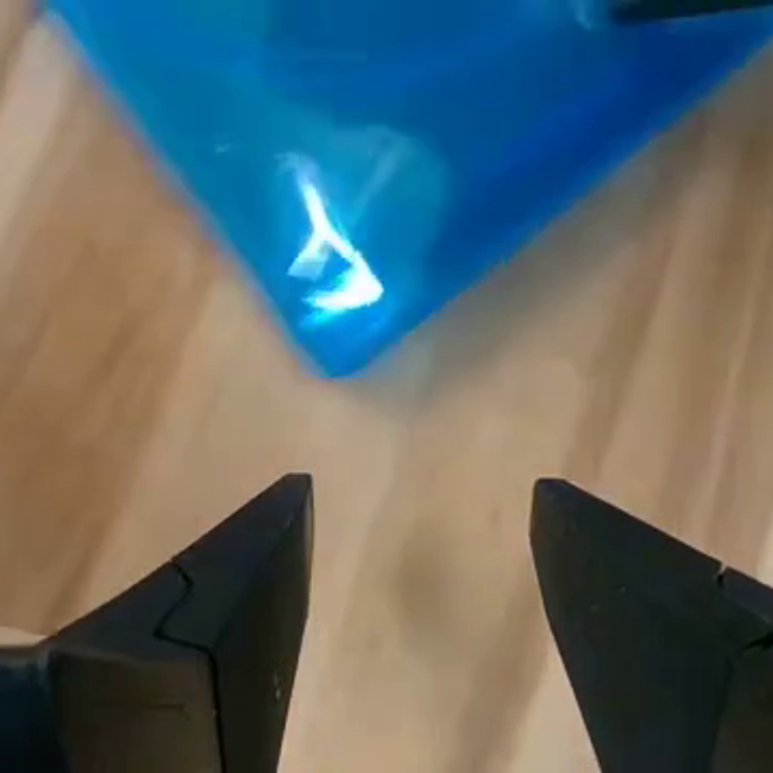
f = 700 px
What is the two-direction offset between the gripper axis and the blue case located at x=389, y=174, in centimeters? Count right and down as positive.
-0.7, -4.9

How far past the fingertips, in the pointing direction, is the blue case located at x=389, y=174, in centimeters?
3.9

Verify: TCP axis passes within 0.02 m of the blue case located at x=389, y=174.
Nope.

